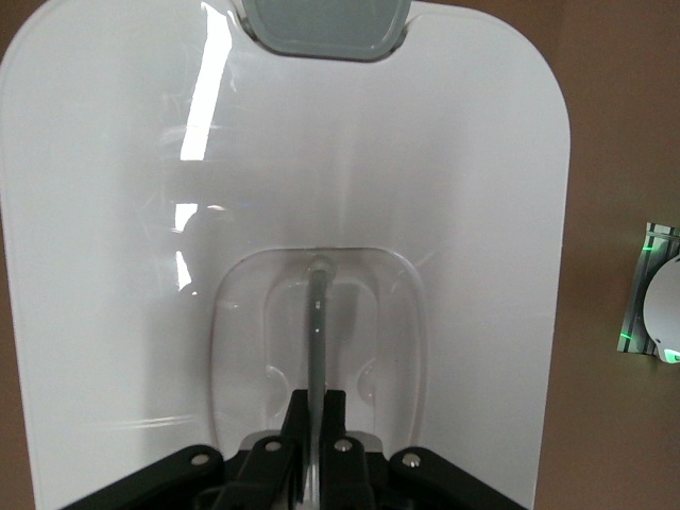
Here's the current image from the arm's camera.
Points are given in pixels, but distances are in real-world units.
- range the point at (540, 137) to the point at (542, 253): 5.4 centimetres
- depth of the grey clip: 17.0 centimetres
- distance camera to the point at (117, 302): 17.7 centimetres
